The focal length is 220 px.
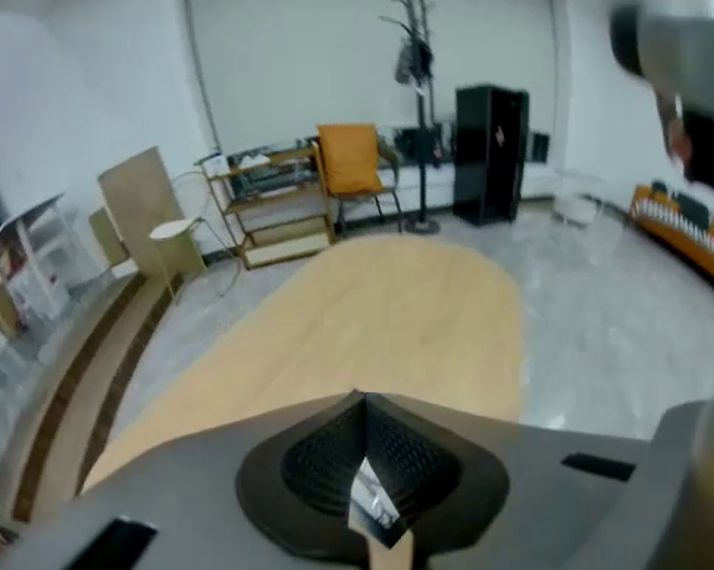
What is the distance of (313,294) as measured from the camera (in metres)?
0.49

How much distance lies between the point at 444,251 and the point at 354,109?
161.5 centimetres

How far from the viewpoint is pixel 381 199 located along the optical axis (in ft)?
5.90

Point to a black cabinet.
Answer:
(491, 153)

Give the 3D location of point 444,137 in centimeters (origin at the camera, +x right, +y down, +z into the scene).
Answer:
(79.2, -136.2, 173.4)

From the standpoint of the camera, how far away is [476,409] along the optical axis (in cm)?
25.2

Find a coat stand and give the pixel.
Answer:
[410, 41]

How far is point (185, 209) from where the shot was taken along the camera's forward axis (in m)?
1.44

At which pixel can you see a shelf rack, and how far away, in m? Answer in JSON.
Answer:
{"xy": [263, 188], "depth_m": 1.795}

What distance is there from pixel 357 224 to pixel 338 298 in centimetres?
152.3

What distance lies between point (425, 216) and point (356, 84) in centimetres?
121.3

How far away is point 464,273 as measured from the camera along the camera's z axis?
486 millimetres

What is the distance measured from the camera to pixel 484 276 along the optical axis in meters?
0.47

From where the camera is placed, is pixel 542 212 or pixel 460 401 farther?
pixel 542 212

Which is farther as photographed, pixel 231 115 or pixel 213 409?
pixel 231 115

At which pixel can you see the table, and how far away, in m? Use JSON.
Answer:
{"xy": [381, 307], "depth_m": 0.433}

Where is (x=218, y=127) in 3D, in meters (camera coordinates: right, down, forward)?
(-1.055, -1.190, 1.319)

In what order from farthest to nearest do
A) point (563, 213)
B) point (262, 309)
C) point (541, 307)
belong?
point (563, 213) > point (541, 307) > point (262, 309)

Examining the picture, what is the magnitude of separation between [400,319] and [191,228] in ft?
4.77

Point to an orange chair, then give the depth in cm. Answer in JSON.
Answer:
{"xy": [350, 162], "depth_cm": 141.1}

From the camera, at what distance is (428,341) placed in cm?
35.6

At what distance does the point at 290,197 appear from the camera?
4.427ft
